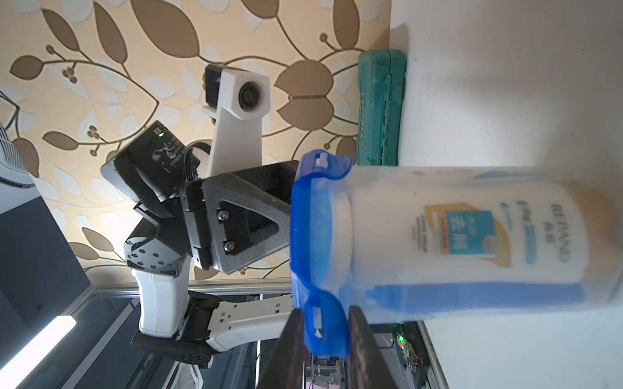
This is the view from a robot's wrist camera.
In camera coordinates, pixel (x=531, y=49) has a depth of 13.6cm.
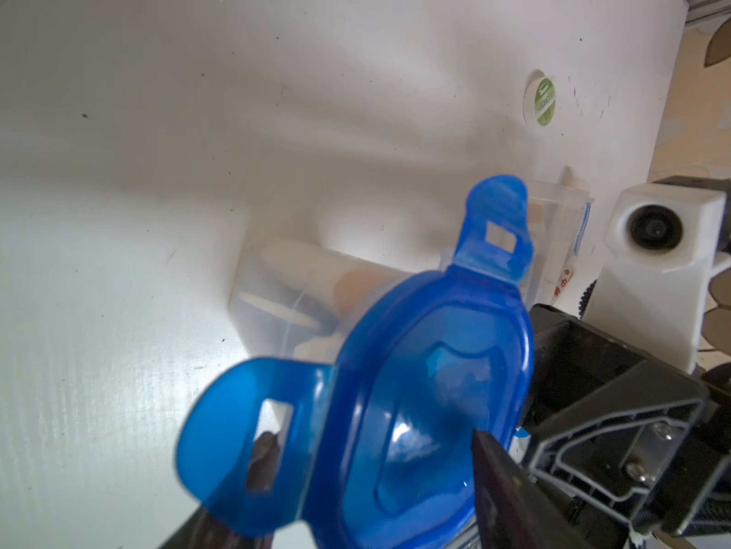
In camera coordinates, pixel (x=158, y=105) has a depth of 14.9cm.
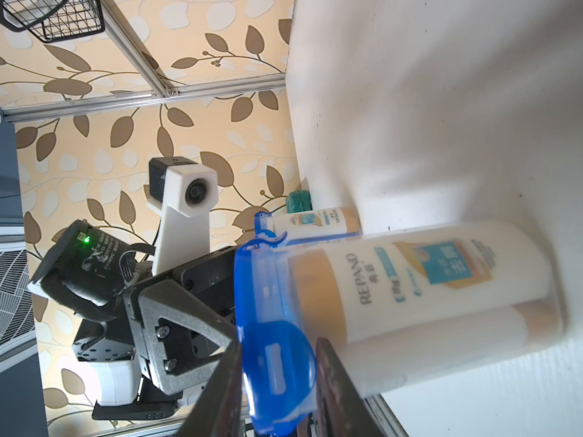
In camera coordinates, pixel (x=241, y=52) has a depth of 69.6cm.
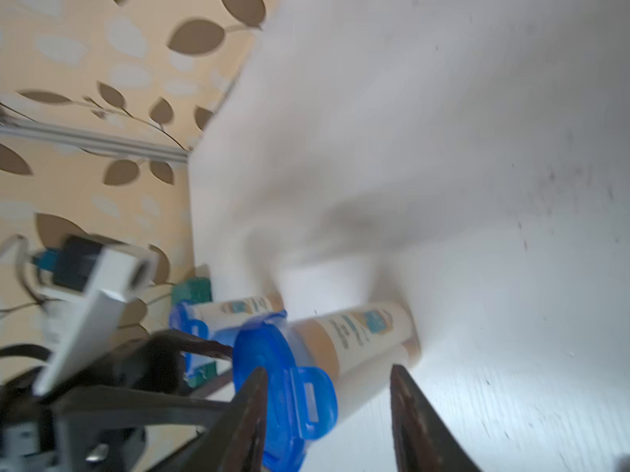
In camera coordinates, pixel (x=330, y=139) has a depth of 34.0cm.
